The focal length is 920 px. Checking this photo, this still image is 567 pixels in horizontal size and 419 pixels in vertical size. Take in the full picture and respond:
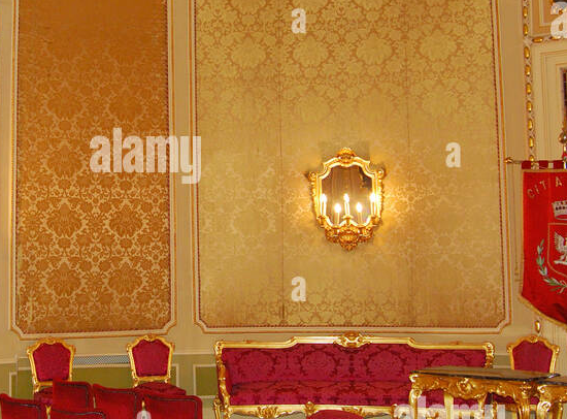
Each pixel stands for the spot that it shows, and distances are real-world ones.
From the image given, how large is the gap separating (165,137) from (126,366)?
2.38 meters

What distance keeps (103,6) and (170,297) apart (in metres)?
3.07

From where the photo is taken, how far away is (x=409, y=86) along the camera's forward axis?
9733 millimetres

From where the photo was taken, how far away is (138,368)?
29.0ft

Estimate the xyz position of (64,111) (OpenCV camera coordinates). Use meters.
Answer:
(-2.17, -0.97, 8.91)

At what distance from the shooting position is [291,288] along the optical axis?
962 centimetres

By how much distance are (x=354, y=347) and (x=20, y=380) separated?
329 cm

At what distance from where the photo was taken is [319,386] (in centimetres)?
880

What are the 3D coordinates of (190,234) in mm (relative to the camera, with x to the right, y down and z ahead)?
(-969, 262, 9448)

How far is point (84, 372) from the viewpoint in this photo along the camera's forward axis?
28.8ft

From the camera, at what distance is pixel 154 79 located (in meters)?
9.41

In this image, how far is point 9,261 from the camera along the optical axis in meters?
8.50

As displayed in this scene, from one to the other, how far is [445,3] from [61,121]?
4.12m

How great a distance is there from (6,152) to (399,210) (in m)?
4.01

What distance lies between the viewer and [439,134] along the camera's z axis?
963 cm

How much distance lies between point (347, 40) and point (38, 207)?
3.69 meters

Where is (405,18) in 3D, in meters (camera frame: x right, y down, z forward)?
(1.24, -1.99, 9.82)

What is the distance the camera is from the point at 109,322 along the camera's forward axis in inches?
353
